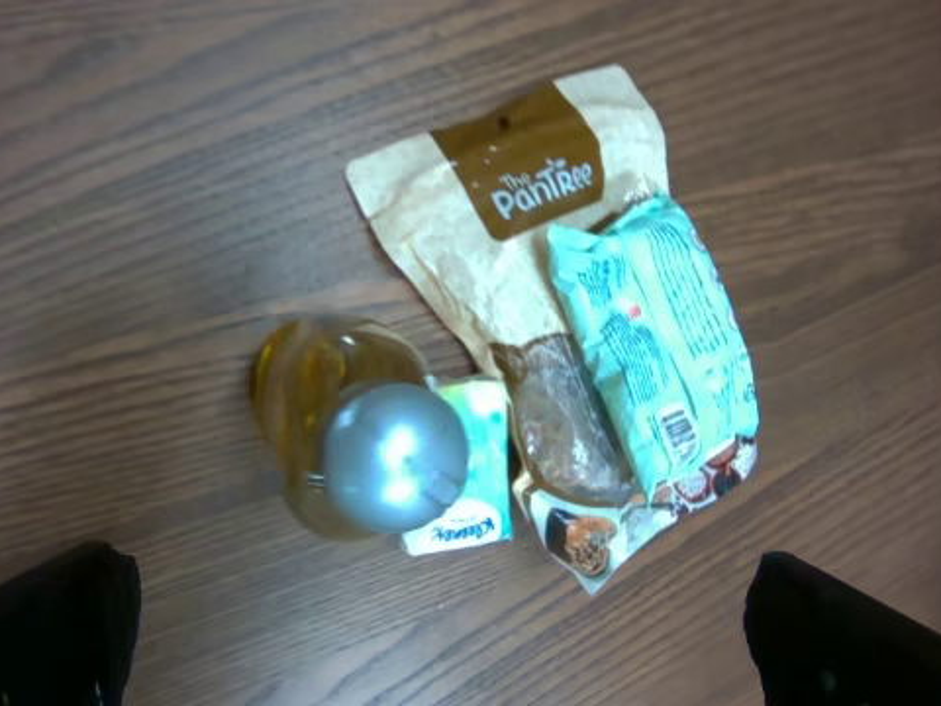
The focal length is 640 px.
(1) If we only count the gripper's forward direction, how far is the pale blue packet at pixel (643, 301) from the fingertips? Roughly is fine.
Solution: 0.19 m.
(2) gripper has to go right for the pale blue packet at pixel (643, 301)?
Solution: Yes.
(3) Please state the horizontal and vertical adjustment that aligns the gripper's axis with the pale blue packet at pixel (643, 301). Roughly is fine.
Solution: Right 0.09 m / down 0.03 m.
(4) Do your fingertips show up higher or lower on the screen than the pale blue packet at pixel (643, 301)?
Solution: Lower.
